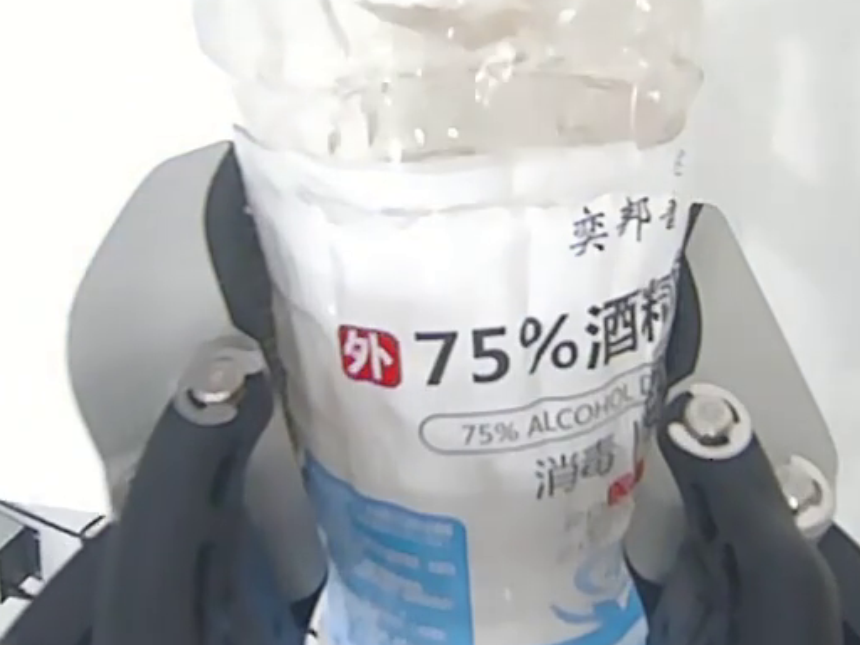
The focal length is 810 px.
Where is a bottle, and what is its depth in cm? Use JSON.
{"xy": [454, 4], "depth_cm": 8.1}
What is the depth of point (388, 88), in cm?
8.3
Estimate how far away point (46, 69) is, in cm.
20.3
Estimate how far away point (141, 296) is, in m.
0.104
